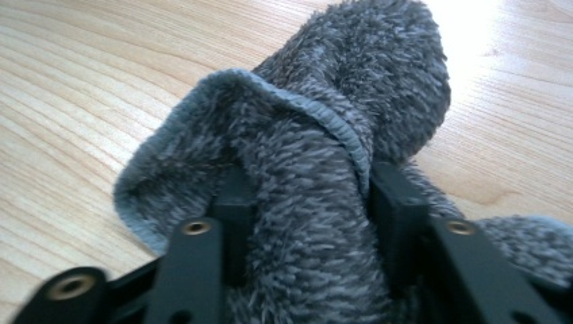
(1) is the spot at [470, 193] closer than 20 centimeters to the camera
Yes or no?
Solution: yes
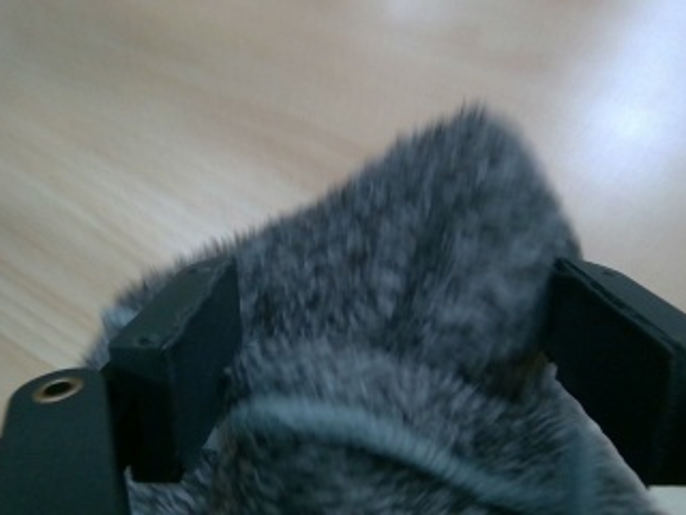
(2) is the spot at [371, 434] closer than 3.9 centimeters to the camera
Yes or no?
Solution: no
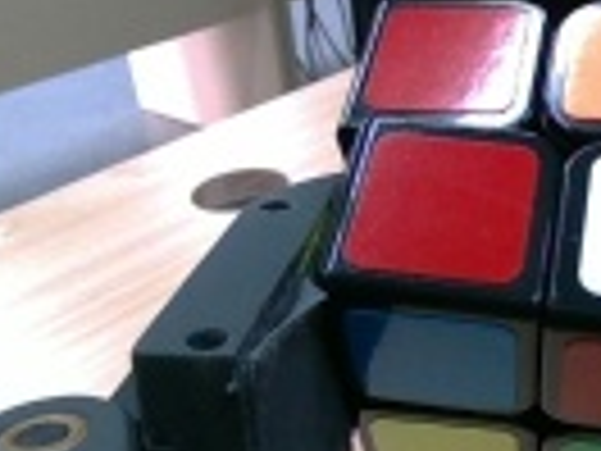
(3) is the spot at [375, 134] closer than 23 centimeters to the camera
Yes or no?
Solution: yes
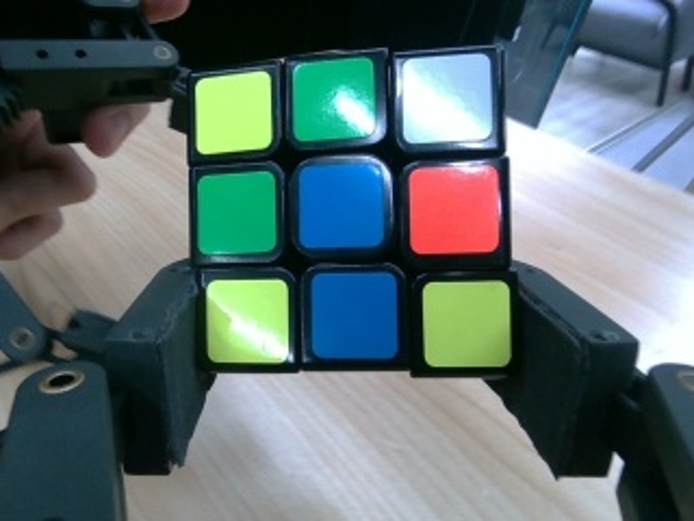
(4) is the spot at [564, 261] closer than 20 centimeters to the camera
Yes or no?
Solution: no
